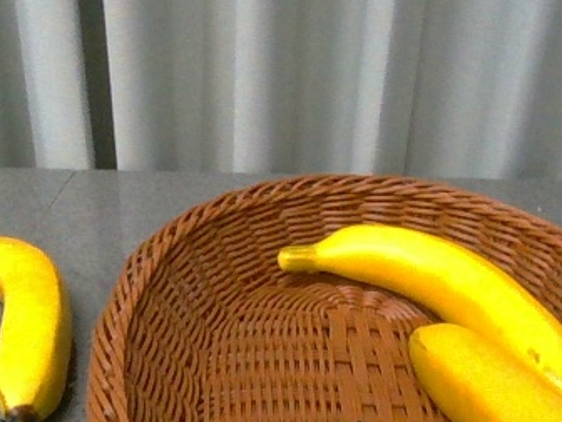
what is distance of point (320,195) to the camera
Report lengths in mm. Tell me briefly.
The estimated depth of point (320,195) from the camera is 434 millimetres.

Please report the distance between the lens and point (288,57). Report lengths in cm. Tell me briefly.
Point (288,57) is at a depth of 63.4 centimetres.

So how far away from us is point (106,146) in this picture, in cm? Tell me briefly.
Point (106,146) lies at roughly 64.5 centimetres from the camera.

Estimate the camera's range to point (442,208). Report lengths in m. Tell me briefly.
Point (442,208) lies at roughly 0.429 metres from the camera.

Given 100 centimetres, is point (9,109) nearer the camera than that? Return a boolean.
true

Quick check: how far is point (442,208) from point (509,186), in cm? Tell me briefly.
Point (442,208) and point (509,186) are 24.0 centimetres apart.

